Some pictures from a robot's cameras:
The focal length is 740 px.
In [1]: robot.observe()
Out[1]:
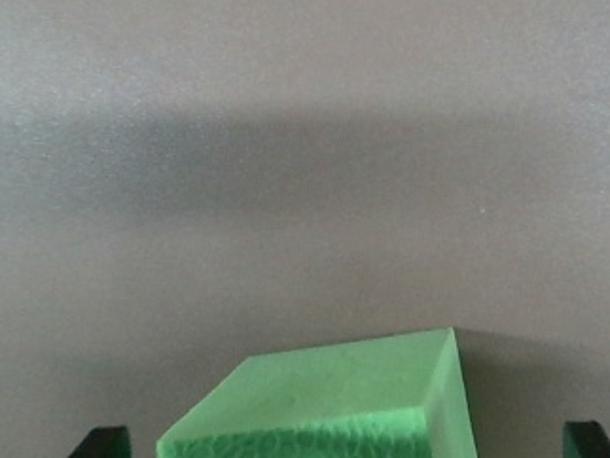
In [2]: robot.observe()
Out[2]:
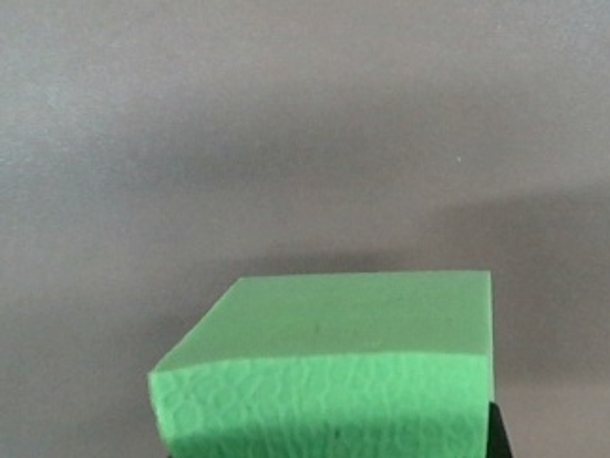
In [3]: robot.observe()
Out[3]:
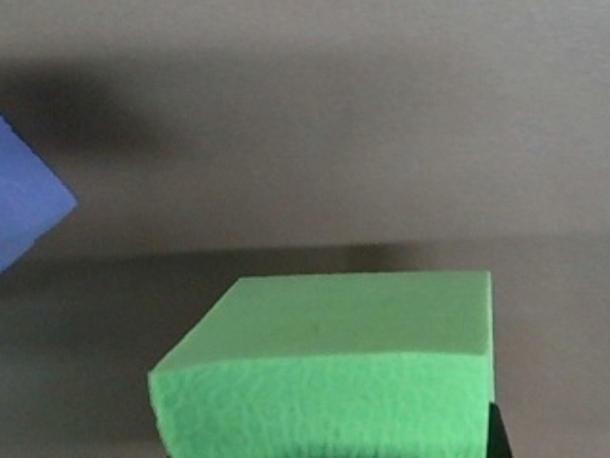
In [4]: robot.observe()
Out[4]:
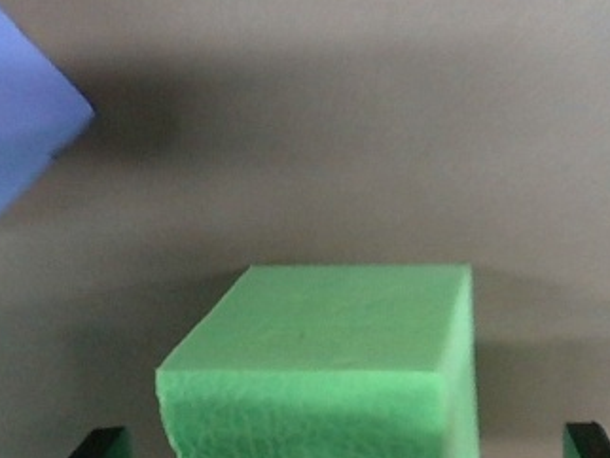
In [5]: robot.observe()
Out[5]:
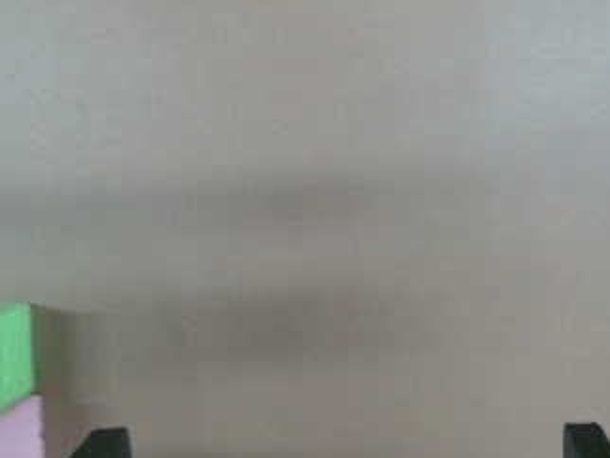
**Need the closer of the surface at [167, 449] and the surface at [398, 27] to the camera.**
The surface at [398, 27].

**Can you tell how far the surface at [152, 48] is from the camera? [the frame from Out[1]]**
21.5 cm.

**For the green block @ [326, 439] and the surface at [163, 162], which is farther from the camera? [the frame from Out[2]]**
The surface at [163, 162].

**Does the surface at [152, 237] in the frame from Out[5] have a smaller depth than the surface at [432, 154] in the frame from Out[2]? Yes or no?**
No.

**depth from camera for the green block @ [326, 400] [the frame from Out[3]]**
12.5 cm.

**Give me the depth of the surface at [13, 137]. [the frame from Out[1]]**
22.9 cm.

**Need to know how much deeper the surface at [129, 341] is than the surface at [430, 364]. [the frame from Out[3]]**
12.4 cm.

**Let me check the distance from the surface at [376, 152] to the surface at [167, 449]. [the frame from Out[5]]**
24.3 cm.

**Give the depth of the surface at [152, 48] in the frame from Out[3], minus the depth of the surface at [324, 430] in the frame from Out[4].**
7.4 cm.

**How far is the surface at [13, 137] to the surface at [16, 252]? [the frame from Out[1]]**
3.5 cm.

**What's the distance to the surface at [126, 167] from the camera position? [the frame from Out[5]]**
48.9 cm.

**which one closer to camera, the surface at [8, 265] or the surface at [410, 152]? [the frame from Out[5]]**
The surface at [410, 152].

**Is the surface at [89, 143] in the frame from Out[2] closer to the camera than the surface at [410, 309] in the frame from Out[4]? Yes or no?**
No.

